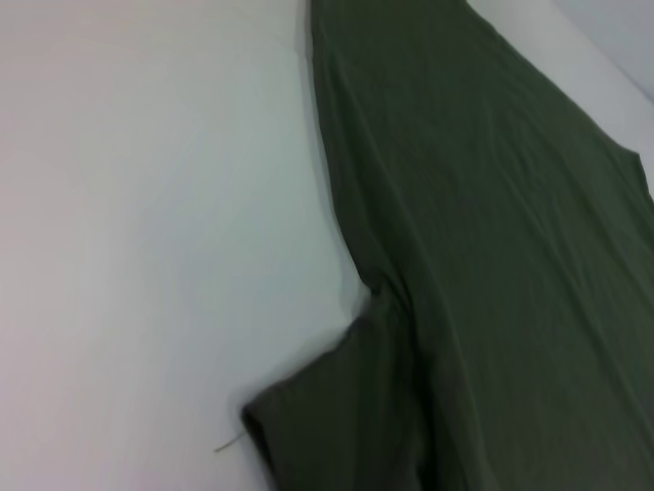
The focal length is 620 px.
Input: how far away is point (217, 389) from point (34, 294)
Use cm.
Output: ~6.2 cm
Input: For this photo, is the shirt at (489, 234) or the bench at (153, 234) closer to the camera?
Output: The bench
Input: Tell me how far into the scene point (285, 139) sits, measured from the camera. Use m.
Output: ~0.296 m
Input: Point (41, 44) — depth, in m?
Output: ~0.224 m
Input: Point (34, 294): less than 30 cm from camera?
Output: Yep
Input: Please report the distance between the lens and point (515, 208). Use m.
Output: ~0.438 m
